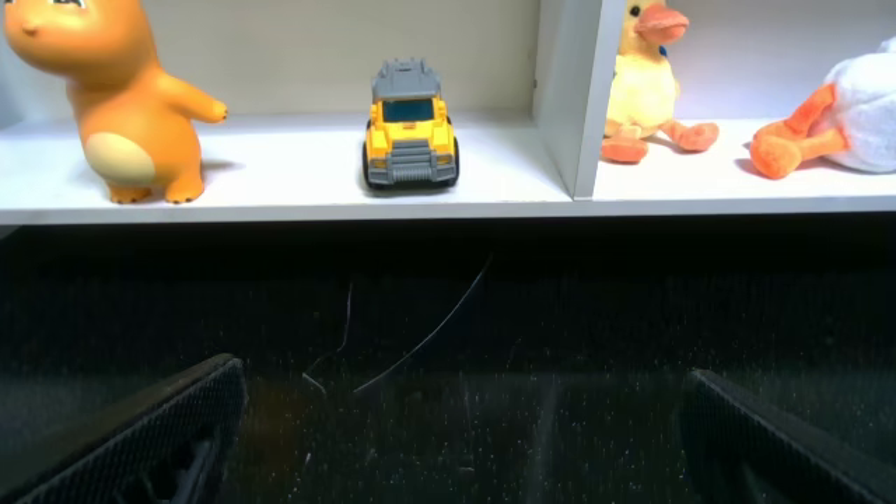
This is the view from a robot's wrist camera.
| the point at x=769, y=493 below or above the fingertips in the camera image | below |
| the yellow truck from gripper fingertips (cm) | 21.0 |
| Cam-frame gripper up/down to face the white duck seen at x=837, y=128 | up |
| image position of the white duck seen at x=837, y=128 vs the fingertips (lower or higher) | higher |
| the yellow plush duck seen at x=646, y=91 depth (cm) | 33.4 |
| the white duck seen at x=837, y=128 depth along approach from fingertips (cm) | 25.2 |
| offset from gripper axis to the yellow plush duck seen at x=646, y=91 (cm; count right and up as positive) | [13.5, 3.2] |
